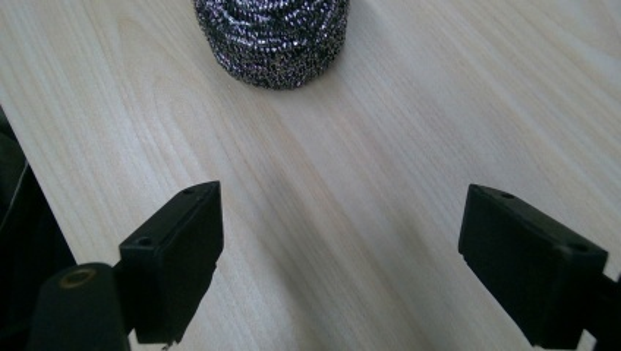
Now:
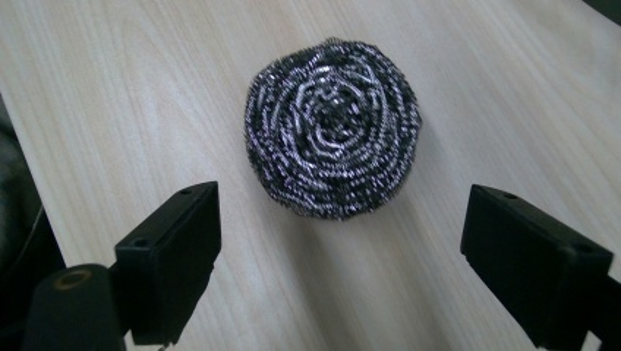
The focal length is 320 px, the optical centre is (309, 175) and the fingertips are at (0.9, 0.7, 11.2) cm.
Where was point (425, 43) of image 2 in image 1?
out of view
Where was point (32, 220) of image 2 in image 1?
[10, 197]
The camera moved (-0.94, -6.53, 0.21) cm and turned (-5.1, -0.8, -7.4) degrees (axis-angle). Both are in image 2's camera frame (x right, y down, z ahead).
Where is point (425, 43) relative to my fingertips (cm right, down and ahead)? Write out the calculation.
Match in image 1: out of view, so can't triangulate
Depth ≈ 13.5 cm
Right of the camera = (x − centre x) × depth ÷ focal length = (425 − 309) × 13.5 ÷ 320 = 4.9 cm
Down from the camera = (y − centre y) × depth ÷ focal length = (43 − 175) × 13.5 ÷ 320 = -5.6 cm
From the fingertips = (right, down, depth) − fingertips = (4.9, -5.6, 13.5) − (0.9, 0.7, 11.2) = (4.0, -6.3, 2.3) cm
If I closed now, would that point be between the fingertips? no
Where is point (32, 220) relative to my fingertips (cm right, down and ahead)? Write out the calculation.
Match in image 1: (10, 197)
Lens distortion: small
Corrected for the turn = (10, 197) rotated by (5.1, 0.8, 7.4) degrees = (19, 130)
Parallax in y = 130 − 220 = -90 px
Pixels from centre = 130 − 175 = -45 px
Depth = (focal length × move down − pixels from centre × move ahead) ÷ parallax = (320 × (-6.53) − (-45) × 0.21) ÷ (-90) = (-2089.6 − (-9.45)) ÷ (-90) = -2080.15 ÷ (-90) = 23.1 cm
Right of the camera ≈ -20.3 cm
Down from the camera ≈ 3.3 cm
From the fingertips = (right, down, depth) − fingertips = (-20.3, 3.3, 23.1) − (0.9, 0.7, 11.2) = (-21.2, 2.6, 11.9) cm
If I closed now, would that point be between the fingertips? no
